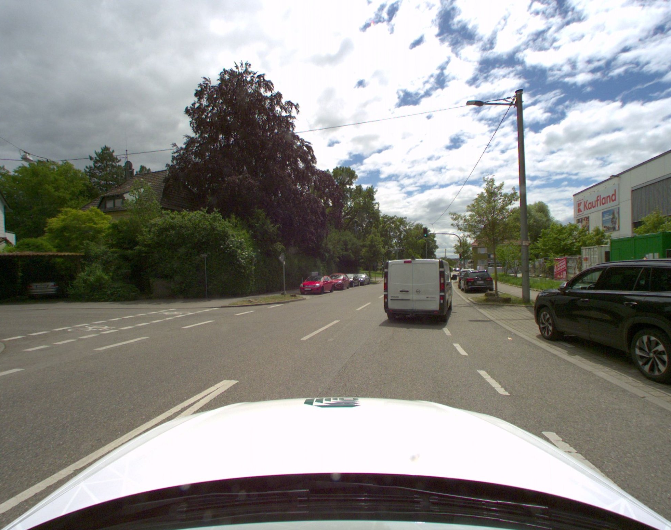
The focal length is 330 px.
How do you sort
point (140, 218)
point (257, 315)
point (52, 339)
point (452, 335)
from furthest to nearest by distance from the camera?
point (140, 218)
point (257, 315)
point (52, 339)
point (452, 335)

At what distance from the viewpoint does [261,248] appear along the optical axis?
25.8 m

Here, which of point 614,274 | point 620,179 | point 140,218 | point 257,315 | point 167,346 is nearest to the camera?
point 614,274

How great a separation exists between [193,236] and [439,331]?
1789cm

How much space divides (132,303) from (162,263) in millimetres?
3021

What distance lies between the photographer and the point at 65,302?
17812 mm

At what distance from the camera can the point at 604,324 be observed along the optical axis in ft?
17.9

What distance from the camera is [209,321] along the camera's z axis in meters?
11.8

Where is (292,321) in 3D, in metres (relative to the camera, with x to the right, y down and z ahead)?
(-1.39, 1.78, 10.50)

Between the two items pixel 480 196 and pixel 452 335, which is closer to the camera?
pixel 452 335

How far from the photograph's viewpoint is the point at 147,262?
68.6ft

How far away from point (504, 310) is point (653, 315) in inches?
322

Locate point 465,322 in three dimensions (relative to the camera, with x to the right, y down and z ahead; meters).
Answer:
(3.90, 1.72, 10.06)

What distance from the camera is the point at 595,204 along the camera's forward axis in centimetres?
4326

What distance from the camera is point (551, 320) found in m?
7.16

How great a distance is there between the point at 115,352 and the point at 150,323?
192 inches

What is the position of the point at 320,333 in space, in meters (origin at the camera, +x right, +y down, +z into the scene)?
(-0.38, 1.69, 8.16)

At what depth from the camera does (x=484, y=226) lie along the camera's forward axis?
16.5 meters

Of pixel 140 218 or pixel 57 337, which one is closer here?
pixel 57 337

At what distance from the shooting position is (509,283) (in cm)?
2881

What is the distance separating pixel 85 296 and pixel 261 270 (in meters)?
10.6

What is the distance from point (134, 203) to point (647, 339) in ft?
85.9
